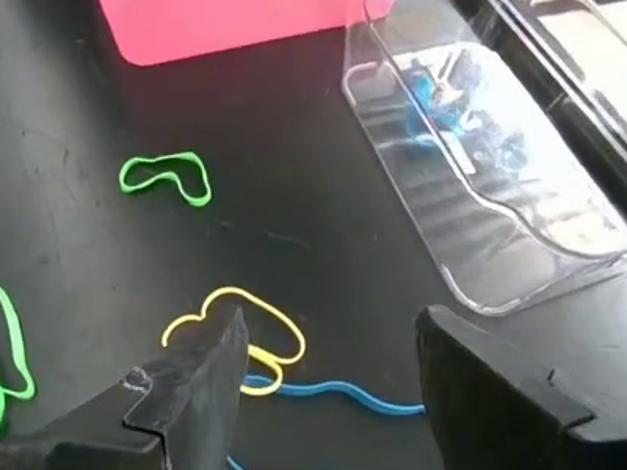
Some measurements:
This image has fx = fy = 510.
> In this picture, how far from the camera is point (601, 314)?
33.7 cm
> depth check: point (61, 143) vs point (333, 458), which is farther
point (61, 143)
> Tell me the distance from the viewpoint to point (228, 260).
32.2 cm
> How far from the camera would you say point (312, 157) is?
37.2 cm
